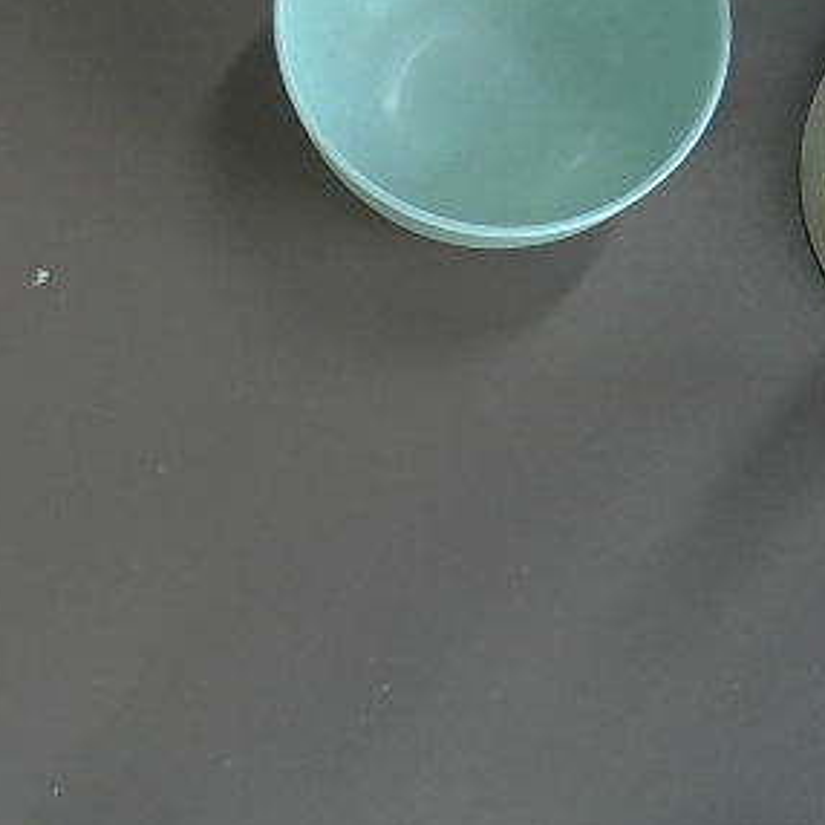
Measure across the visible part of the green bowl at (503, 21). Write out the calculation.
Actual size ≈ 13.2 cm
Edge pixels: (278, 49), (728, 49)
Size in the image = 728 - 278 = 450 px
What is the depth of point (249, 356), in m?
0.43
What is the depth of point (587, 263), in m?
0.44
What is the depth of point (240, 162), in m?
0.44
